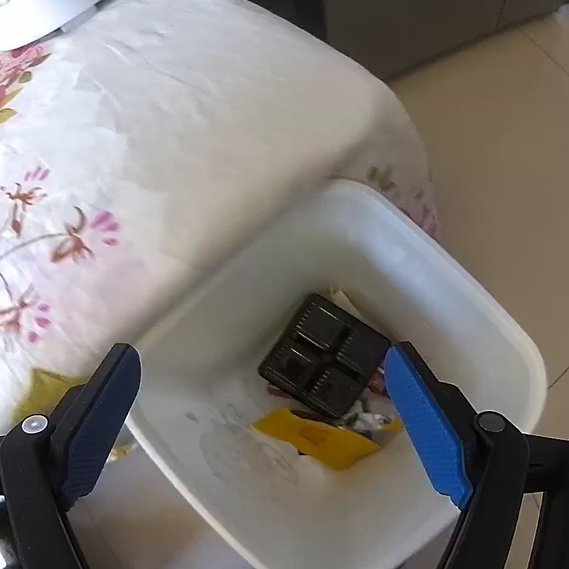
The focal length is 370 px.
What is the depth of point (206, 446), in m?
0.26
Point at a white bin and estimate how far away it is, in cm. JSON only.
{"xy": [474, 308], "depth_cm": 20.6}
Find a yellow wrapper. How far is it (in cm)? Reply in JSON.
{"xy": [316, 438], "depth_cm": 38.1}
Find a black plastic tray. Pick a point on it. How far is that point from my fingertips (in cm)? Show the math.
Where the fingertips would meet: at (266, 352), depth ~ 12.9 cm
Black plastic tray: at (322, 362), depth ~ 38.1 cm
Ahead = object depth - fingertip depth = 38.1 - 12.9 = 25.2 cm
Right of the fingertips ~ 6.2 cm
Down from the fingertips ~ 8.4 cm
Distance = sqrt(ahead**2 + right**2 + down**2) = sqrt(25.2**2 + 6.2**2 + 8.4**2) = 27.3 cm
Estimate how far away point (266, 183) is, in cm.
19.6
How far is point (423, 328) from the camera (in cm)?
31.1
